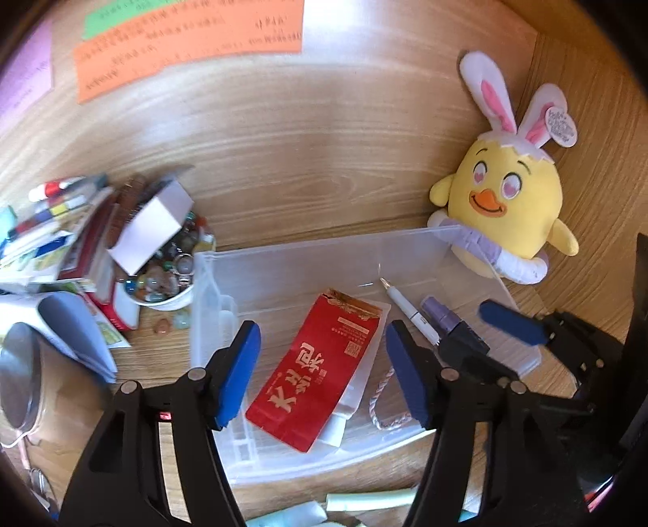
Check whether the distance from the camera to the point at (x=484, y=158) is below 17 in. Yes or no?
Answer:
Yes
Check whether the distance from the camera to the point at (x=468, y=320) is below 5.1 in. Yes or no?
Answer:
No
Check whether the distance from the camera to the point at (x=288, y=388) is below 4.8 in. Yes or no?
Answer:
No
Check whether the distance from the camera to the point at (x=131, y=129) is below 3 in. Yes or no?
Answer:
No
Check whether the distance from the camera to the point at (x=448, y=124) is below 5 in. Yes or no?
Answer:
No
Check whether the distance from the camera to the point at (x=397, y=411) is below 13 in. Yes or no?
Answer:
Yes
